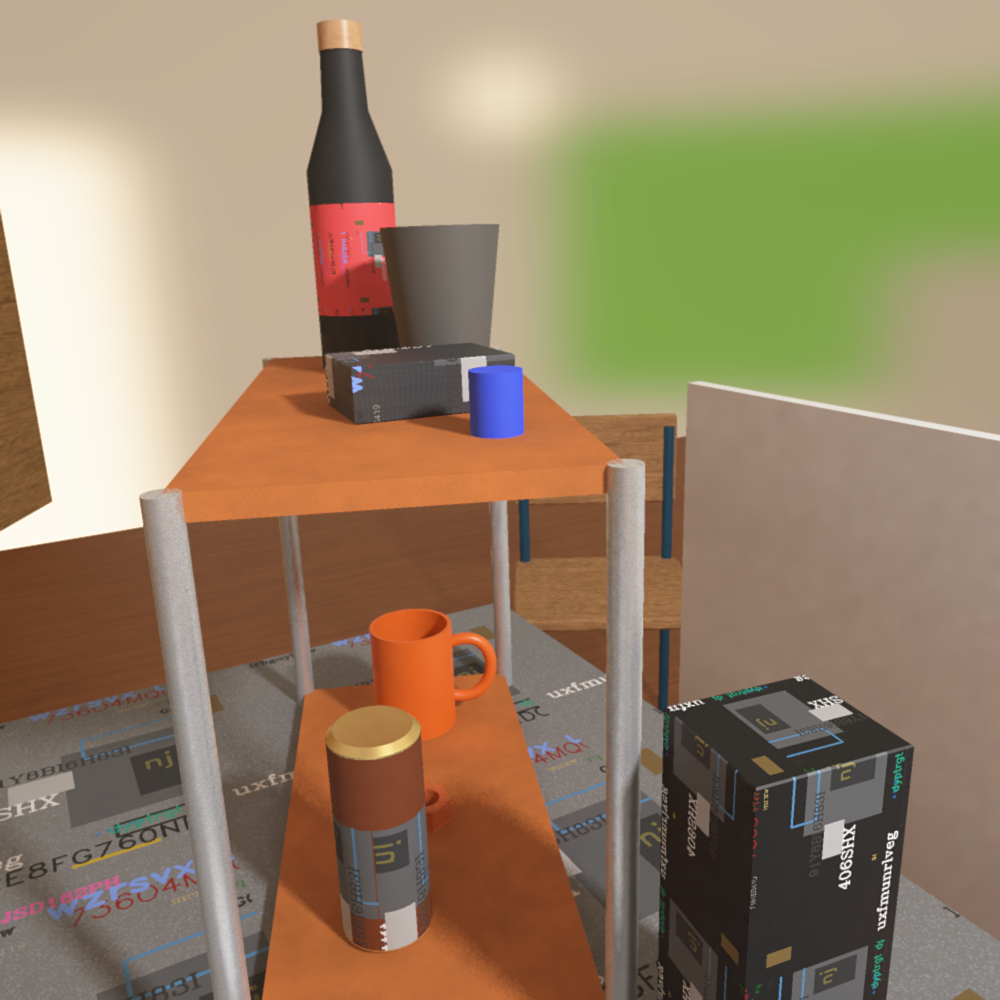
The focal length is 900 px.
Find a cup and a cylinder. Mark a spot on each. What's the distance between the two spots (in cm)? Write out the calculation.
Cup: at (442, 282), depth ≈ 54.0 cm
Cylinder: at (496, 401), depth ≈ 41.7 cm
Difference across the image ≈ 9.1 cm
Depth difference = 54.0 - 41.7 = 12.3 cm
Distance = √(difference across the image² + depth difference²) = √(9.1² + 12.3²) = 15.3 cm
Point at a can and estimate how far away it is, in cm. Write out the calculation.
Pixel: (380, 827)
Edge pixels: (370, 706), (388, 951)
Apparent span = √((388 - 370)² + (951 - 706)²) = 246 px
Actual span ≈ 13.9 cm
Distance from the camera = focal length · actual span / apparent span = 900 · 13.9 / 246 = 50.9 cm
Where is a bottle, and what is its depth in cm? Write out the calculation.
Pixel: (349, 202)
Edge pixels: (308, 196), (392, 189)
Apparent span = √((392 - 308)² + (196 - 189)²) = 84 px
Actual span ≈ 5.8 cm
Distance from the camera = focal length · actual span / apparent span = 900 · 5.8 / 84 = 62.1 cm
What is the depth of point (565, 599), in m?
2.172
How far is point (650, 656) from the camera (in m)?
2.883
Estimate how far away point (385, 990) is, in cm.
49.4
